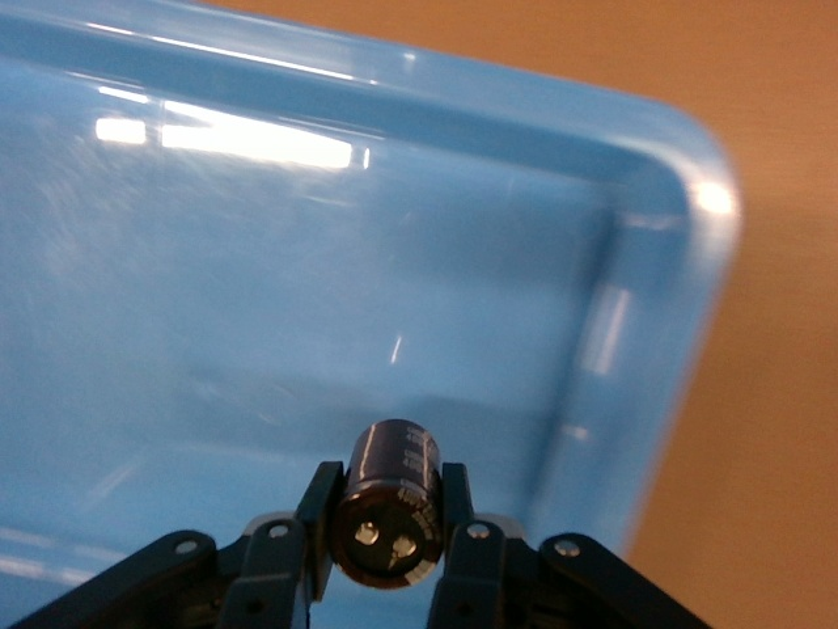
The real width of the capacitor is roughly 0.03 m.
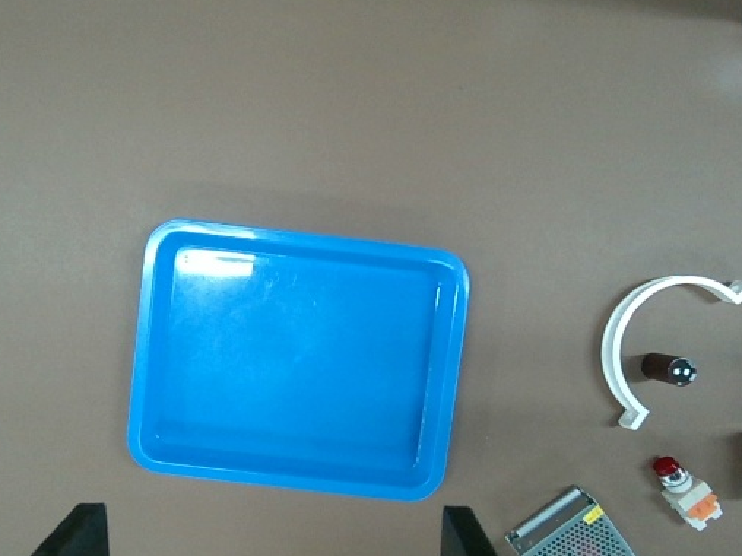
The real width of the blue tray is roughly 0.33 m.
